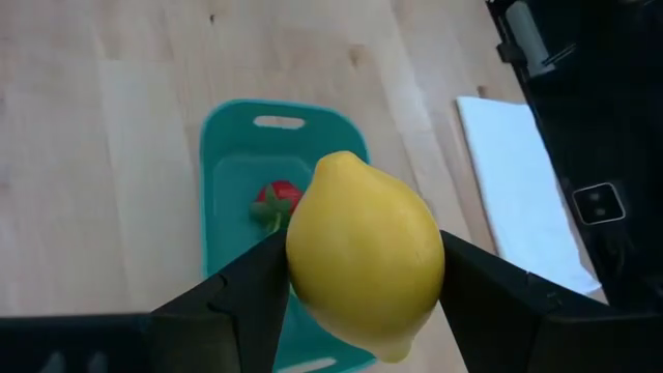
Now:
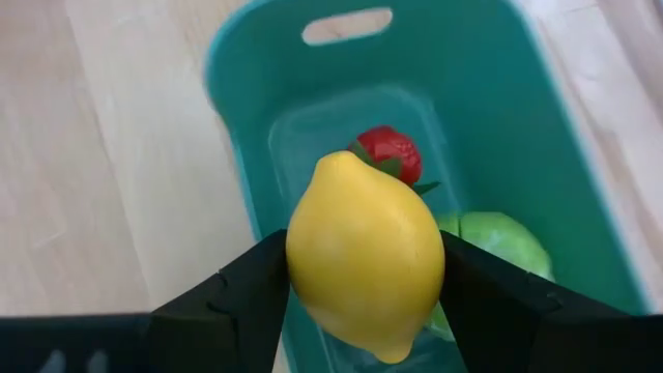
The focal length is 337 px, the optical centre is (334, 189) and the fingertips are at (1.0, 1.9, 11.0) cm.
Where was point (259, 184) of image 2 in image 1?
[207, 196]
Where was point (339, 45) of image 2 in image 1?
[271, 129]
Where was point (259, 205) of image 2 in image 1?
[206, 211]
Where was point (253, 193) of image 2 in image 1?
[205, 201]
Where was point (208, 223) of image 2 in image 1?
[169, 222]
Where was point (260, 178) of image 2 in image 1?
[207, 195]
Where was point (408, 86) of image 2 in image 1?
[303, 158]
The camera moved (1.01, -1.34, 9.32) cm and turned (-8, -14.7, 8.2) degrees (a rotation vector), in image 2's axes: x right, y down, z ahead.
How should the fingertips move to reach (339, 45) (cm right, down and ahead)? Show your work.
Match in image 1: (271, 129)
Lens distortion: small
Without the rotation = (271, 129) rotated by (8, 14.7, -8.2) degrees = (346, 84)
Shift in y = 84 - 45 = 39 px
Pixels from centre = 84 - 189 = -105 px
Depth = (focal length * move down - pixels from centre * move ahead) / shift = (337 * (-1.34) - (-105) * 9.32) / 39 = (-451.58 - (-978.6)) / 39 = 527.02 / 39 = 13.5 cm
Right of the camera = (x - centre x) * depth / focal length = (339 - 334) * 13.5 / 337 = 0.2 cm
Down from the camera = (y - centre y) * depth / focal length = (45 - 189) * 13.5 / 337 = -5.8 cm
Offset = (right, down, depth) - fingertips = (0.2, -5.8, 13.5) - (1.0, 1.9, 11.0) = (-0.8, -7.7, 2.5) cm
Between the fingers? no
